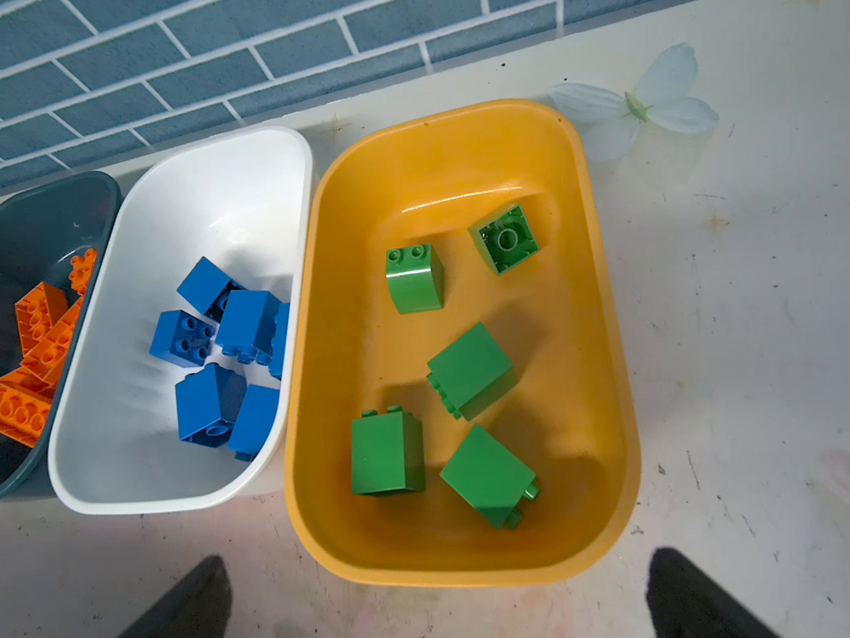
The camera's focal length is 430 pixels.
Q: If a tape measure were stretched from the green lego at (484,471) to the blue lego at (205,288), which way would it unroll in the image, left or right?
A: Left
Q: Is a left pan the correct fix for the blue lego at (205,288) being off-centre?
A: Yes
Q: If you rescaled a life-size picture of the yellow container at (430,174) to the real size of the green lego at (484,471), would it get smaller?
A: Yes
Q: With two side-by-side cameras at this spot, which would have the smaller pixel offset between views: the blue lego at (205,288) or the green lego at (484,471)?
A: The blue lego
Q: If a report wrongly lists one of the green lego at (484,471) or the yellow container at (430,174) as the larger, which one does it list?
A: The green lego
Q: Viewed upside down, would the blue lego at (205,288) look lower in the photo than the green lego at (484,471)?
A: Yes
